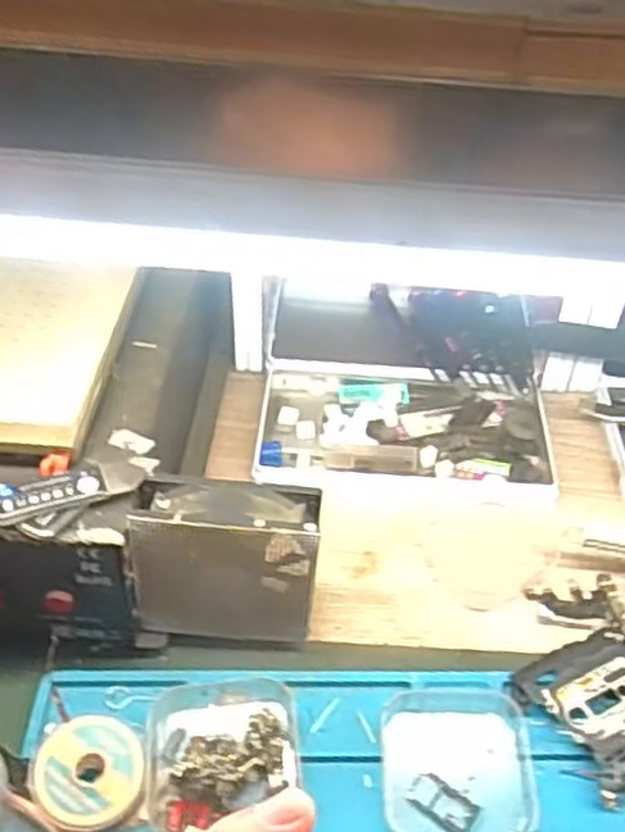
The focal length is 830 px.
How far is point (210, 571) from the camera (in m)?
0.369
